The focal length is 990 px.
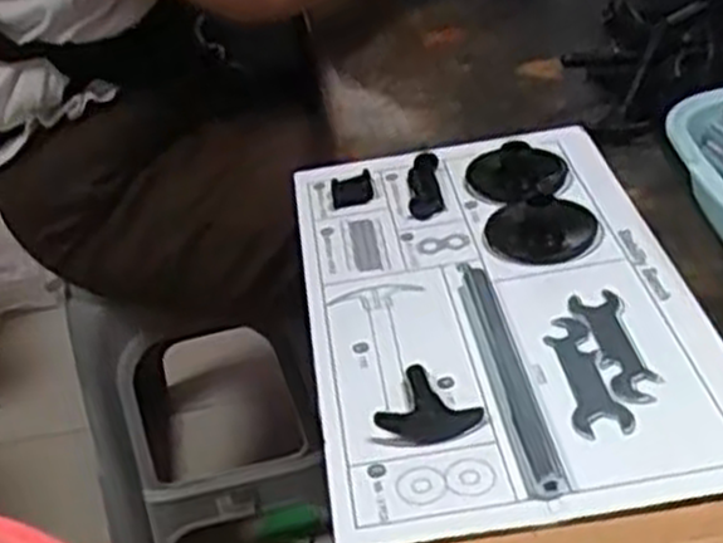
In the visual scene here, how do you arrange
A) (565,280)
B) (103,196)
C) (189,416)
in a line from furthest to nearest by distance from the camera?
(189,416), (103,196), (565,280)

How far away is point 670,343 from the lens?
0.55 meters

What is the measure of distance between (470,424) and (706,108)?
11.07 inches

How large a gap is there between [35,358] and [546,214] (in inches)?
58.81

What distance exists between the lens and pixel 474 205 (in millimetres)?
695

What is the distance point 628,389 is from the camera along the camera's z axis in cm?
53.2

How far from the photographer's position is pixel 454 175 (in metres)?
0.73

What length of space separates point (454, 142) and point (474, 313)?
228 mm

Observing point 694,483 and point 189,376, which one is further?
point 189,376

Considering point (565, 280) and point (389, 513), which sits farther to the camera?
point (565, 280)

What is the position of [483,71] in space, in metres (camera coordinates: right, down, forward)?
(0.111, -0.182, 0.907)

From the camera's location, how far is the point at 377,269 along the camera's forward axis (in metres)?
0.65

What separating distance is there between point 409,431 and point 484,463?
0.139 feet

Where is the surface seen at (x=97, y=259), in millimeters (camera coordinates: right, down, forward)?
(-267, -12, 998)

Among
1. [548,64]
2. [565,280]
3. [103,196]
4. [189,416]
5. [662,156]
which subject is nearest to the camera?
[565,280]

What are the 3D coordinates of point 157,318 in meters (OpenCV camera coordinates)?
(-0.231, 0.054, 1.124)

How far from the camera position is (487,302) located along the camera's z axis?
599 millimetres

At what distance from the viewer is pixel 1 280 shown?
2085 millimetres

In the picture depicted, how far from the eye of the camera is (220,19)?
0.95 meters

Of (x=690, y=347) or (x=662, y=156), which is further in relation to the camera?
(x=662, y=156)

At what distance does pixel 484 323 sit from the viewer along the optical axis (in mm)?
588

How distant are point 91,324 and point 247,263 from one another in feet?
1.11

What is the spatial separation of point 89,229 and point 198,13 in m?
0.23
